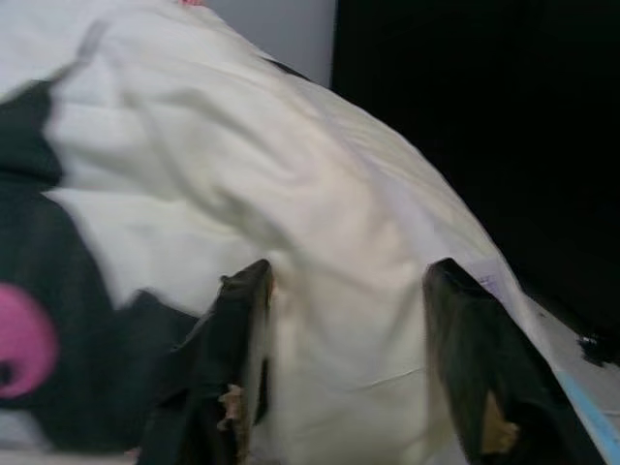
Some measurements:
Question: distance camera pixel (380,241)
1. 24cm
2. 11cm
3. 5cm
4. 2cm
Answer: 2. 11cm

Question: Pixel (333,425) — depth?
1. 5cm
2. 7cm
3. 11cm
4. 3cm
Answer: 3. 11cm

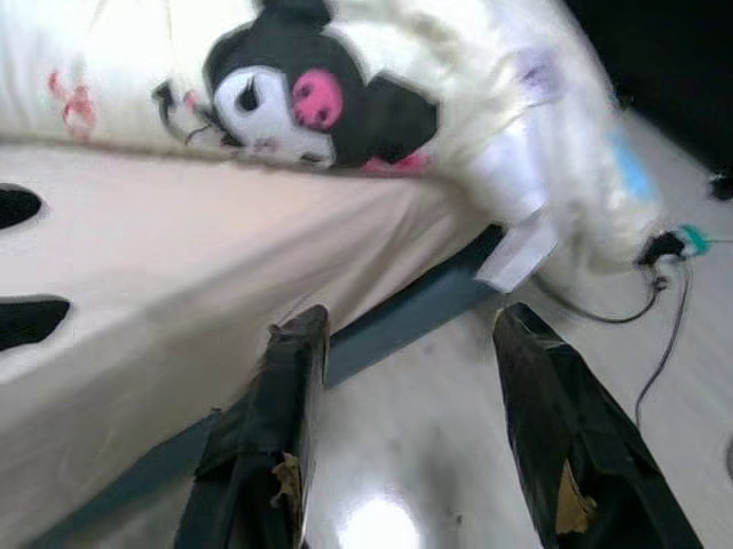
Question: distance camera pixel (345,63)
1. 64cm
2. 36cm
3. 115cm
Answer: 2. 36cm

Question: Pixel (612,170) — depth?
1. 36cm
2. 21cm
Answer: 1. 36cm

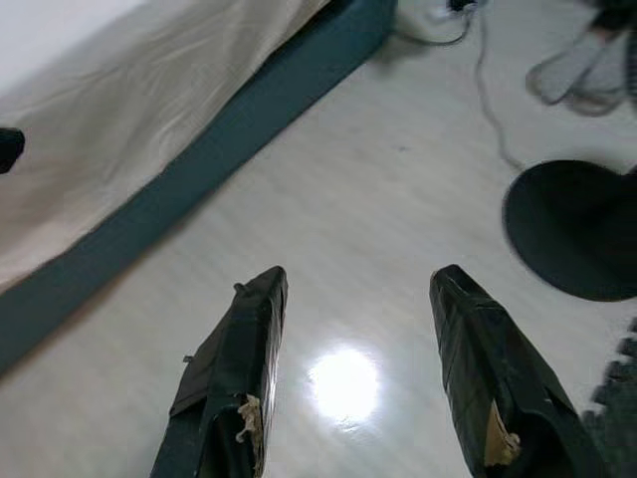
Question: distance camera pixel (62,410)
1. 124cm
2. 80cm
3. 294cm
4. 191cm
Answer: 2. 80cm

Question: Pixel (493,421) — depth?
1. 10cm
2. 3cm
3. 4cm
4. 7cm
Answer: 4. 7cm

